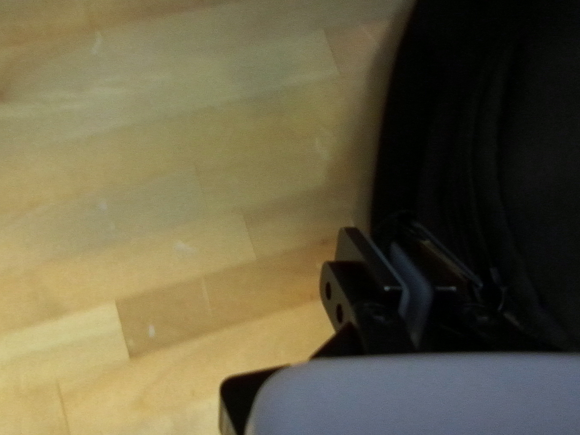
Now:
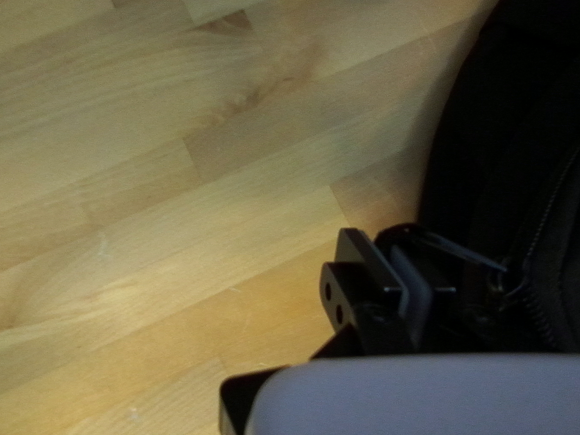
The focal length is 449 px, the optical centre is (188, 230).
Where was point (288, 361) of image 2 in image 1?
[261, 182]
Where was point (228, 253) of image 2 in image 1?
[219, 75]
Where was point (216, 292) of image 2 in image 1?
[201, 108]
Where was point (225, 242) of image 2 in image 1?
[217, 64]
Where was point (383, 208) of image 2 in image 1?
[372, 62]
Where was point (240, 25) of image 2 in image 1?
out of view
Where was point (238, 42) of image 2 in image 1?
out of view
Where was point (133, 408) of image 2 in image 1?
[104, 199]
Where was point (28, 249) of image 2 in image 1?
[25, 36]
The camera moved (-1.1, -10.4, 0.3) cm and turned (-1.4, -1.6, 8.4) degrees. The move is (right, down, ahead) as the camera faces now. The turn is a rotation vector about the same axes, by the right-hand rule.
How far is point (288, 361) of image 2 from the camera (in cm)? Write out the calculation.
In image 1: (261, 182)
Lens distortion: small
With the camera's turn undone = (261, 182) rotated by (1.4, 1.6, -8.4) degrees = (265, 159)
Parallax in y = 159 - 361 = -202 px
Pixels from centre = 159 - 230 = -71 px
Depth = (focal length · move down - pixels from centre · move ahead) / parallax = (449 · (-10.4) - (-71) · 0.3) / (-202) = (-4669.6 - (-21.3)) / (-202) = -4648.3 / (-202) = 23.0 cm
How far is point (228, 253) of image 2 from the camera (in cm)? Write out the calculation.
In image 1: (219, 75)
Lens distortion: small
With the camera's turn undone = (219, 75) rotated by (1.4, 1.6, -8.4) degrees = (208, 59)
Parallax in y = 59 - 253 = -194 px
Pixels from centre = 59 - 230 = -171 px
Depth = (focal length · move down - pixels from centre · move ahead) / parallax = (449 · (-10.4) - (-171) · 0.3) / (-194) = (-4669.6 - (-51.3)) / (-194) = -4618.3 / (-194) = 23.8 cm
